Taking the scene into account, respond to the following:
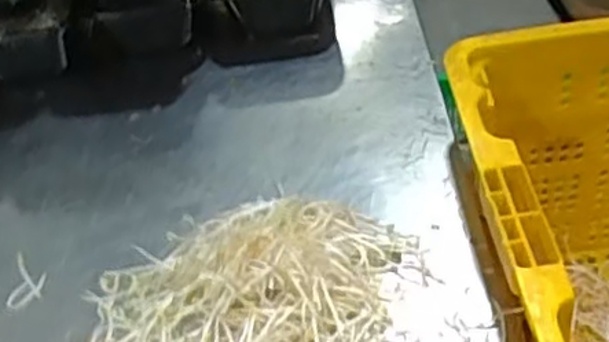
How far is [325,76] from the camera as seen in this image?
0.831 m

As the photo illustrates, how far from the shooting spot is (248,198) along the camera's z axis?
0.736 meters

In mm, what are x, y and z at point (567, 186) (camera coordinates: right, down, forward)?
(260, 15, 856)

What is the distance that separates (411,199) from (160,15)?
0.314 m

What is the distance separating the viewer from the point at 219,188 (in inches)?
29.73

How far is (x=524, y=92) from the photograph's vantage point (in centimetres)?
76.3

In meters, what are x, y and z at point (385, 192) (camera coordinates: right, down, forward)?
(0.067, 0.018, 0.728)

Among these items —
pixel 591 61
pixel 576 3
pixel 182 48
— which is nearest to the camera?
pixel 591 61

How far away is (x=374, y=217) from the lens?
708 millimetres

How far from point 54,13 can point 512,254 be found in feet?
1.627

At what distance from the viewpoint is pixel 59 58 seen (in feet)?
2.845

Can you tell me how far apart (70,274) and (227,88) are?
23.2 centimetres

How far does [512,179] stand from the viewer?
62.3cm

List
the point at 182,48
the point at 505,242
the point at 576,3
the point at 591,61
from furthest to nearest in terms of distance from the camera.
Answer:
the point at 576,3
the point at 182,48
the point at 591,61
the point at 505,242

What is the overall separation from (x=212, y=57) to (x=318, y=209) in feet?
0.786

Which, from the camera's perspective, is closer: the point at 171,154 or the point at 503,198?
the point at 503,198

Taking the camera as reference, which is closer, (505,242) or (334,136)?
(505,242)

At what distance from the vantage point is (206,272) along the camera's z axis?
65.8cm

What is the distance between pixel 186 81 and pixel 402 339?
0.357 m

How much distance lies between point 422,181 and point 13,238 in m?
0.339

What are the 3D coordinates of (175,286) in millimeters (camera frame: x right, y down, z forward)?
(-97, 87, 675)

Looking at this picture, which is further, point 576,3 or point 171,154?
point 576,3

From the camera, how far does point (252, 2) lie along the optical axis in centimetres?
85.3
